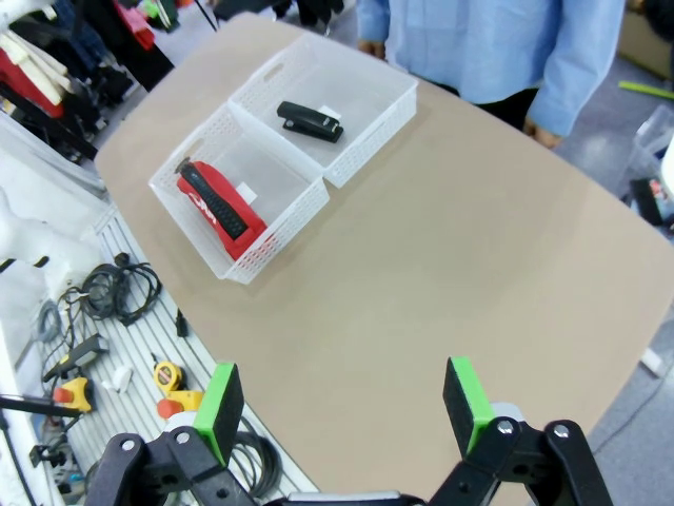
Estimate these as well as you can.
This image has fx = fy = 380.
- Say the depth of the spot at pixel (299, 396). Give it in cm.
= 51.3
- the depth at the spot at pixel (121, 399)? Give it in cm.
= 75.8
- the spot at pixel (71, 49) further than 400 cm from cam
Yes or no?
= no
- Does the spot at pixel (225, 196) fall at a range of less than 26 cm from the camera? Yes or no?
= no
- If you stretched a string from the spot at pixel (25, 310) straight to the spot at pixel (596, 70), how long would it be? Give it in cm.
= 273.9
